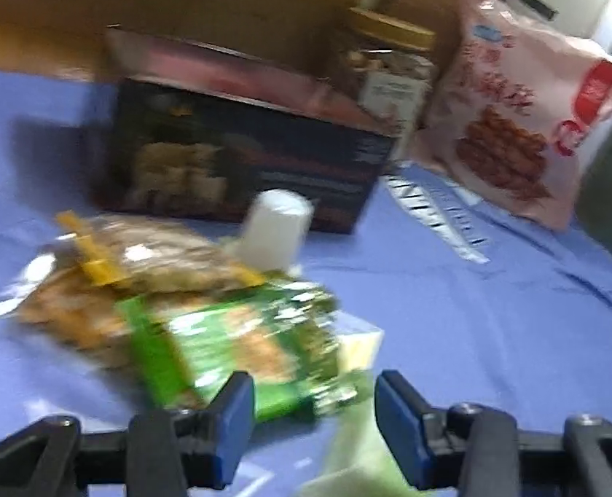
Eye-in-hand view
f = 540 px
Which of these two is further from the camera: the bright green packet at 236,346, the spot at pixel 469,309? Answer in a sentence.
Checking the bright green packet at 236,346 against the spot at pixel 469,309, the farther from the camera turns out to be the spot at pixel 469,309.
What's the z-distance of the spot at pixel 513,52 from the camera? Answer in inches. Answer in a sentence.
Looking through the camera, the spot at pixel 513,52 is about 21.8 in away.
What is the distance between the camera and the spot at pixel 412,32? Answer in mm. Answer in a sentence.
The range from the camera to the spot at pixel 412,32 is 485 mm.
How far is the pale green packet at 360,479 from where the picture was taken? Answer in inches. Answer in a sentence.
From the viewpoint of this photo, the pale green packet at 360,479 is 8.0 in away.
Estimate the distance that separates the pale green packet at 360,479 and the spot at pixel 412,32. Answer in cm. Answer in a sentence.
The distance from the pale green packet at 360,479 to the spot at pixel 412,32 is 41.9 cm.
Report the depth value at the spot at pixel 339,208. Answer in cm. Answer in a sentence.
Seen from the camera, the spot at pixel 339,208 lies at a depth of 39.7 cm.
